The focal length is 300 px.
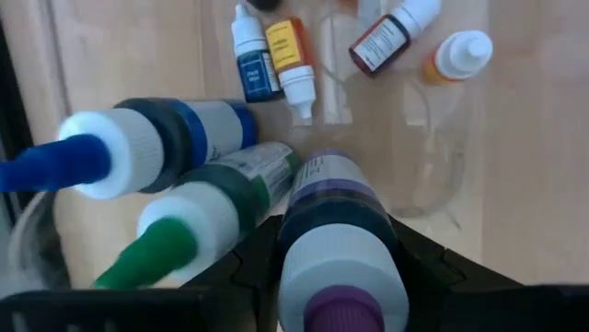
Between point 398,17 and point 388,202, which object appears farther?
point 388,202

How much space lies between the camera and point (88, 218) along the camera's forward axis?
215 mm

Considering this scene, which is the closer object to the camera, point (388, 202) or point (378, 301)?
point (378, 301)

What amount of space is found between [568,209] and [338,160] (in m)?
0.124

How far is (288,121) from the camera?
165 mm

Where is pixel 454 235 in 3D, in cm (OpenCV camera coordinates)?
(8.5, 3.6, 16.1)

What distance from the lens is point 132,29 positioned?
173 millimetres

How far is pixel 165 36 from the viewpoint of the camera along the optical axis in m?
0.170

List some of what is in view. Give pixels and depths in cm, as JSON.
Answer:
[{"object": "purple-capped food coloring bottle", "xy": [340, 242], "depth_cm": 6.8}, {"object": "blue-topped bottle", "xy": [146, 151], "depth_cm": 9.1}, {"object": "green-topped bottle", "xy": [207, 214], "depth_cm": 8.9}]

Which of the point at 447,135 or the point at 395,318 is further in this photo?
the point at 447,135

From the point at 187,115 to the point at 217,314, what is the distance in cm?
8.7

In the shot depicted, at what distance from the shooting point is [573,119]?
0.447ft

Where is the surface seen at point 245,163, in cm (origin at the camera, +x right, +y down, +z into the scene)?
(-2.1, -0.2, 12.0)

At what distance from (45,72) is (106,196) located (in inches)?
6.48

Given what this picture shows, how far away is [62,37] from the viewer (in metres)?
0.184

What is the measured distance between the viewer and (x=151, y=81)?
0.178 meters

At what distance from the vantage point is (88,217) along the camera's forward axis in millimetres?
215

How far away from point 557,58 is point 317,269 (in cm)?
15.0
